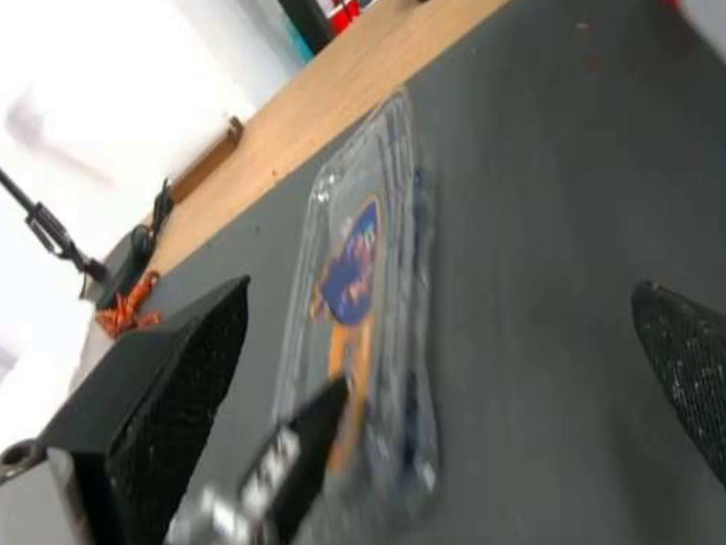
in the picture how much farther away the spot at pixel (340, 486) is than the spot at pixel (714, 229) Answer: 0.074 meters
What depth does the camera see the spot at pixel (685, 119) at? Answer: 0.211 meters
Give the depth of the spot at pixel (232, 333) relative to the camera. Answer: 0.112 meters
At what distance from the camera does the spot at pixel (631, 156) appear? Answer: 0.223 meters
